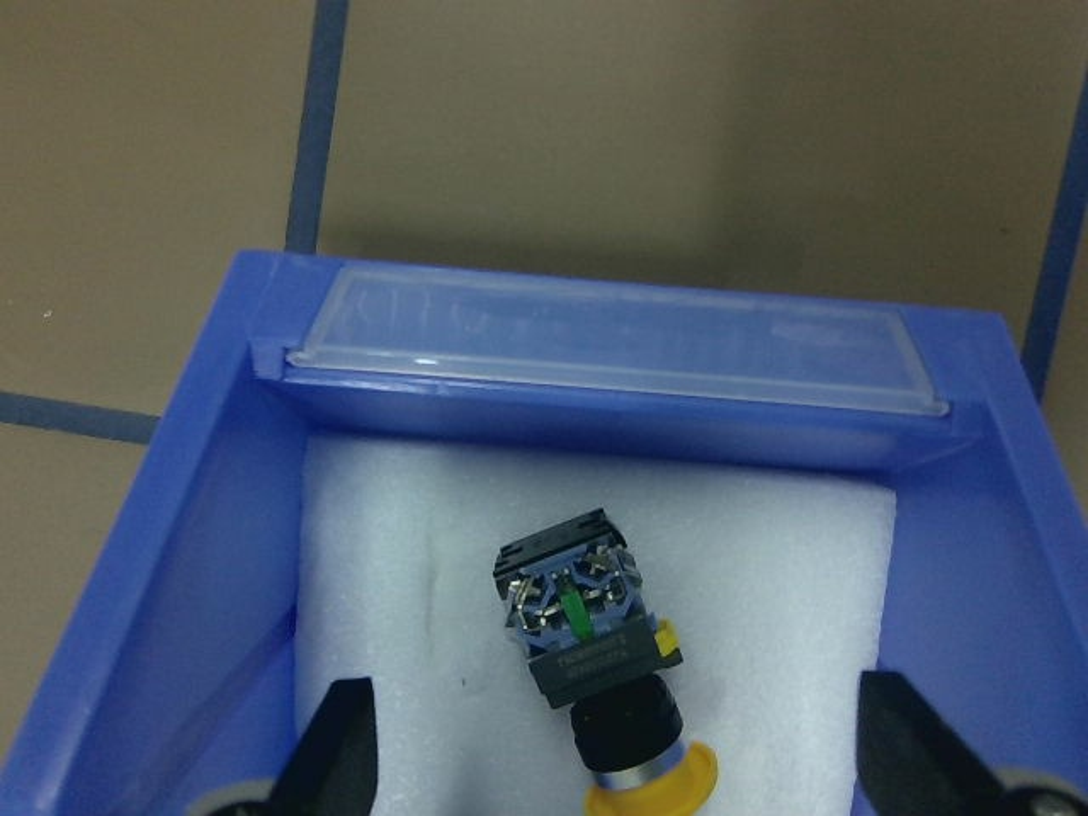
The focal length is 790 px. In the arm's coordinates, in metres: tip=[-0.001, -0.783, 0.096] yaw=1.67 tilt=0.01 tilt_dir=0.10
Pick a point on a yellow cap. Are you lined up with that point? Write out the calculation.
Yellow cap: pixel (701, 772)
Spot straight below the gripper: (597, 618)
Offset right in the image ~ 0.028 m
Offset up in the image ~ -0.046 m
Image right, in the arm's axes = (cos(yaw), sin(yaw)) = (cos(1.67), sin(1.67)) = (-0.099, 0.995)
Image up, in the arm's axes = (-sin(yaw), cos(yaw)) = (-0.995, -0.099)
Move = offset right * image right + offset up * image up = 0.028 * (-0.099, 0.995) + (-0.046) * (-0.995, -0.099) = (0.043, 0.032) m
New position = tip + move = (-0.001, -0.783) + (0.043, 0.032) = (0.042, -0.751) m
Distance to move = sqrt(0.043**2 + 0.032**2) = 0.054 m
Lined up (within 0.02 m)? 0.054 >= 0.02, so no
